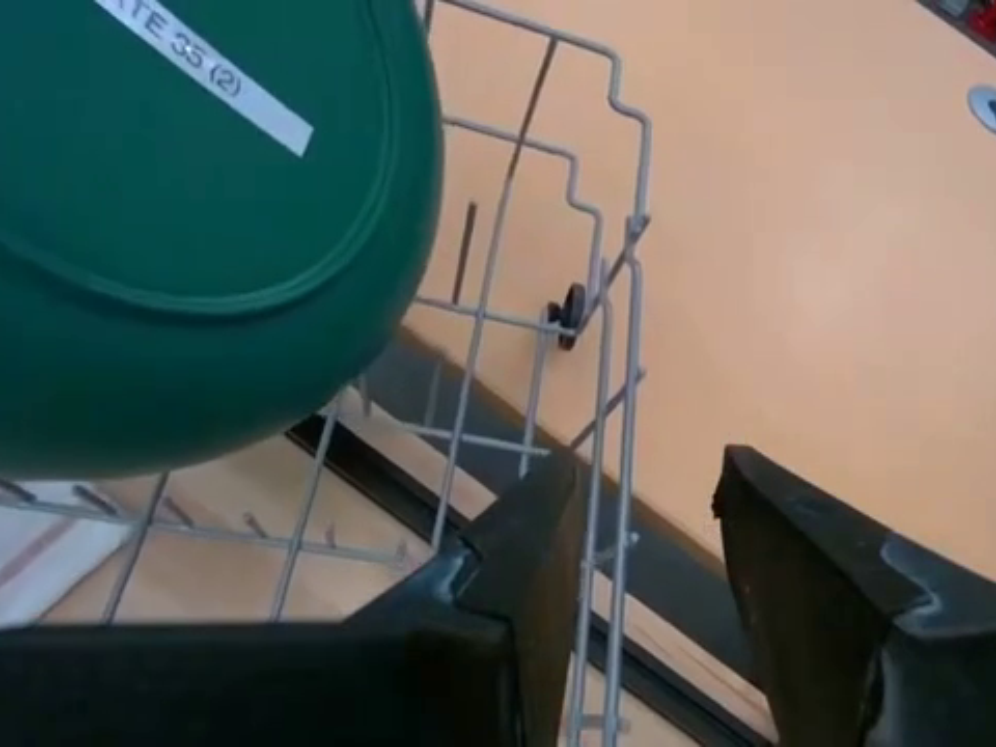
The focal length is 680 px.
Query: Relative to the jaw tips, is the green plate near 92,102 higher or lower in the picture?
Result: higher
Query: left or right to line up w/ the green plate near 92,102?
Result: left
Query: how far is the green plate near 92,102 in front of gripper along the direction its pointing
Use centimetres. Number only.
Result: 5.2
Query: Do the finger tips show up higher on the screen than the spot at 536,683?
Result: yes
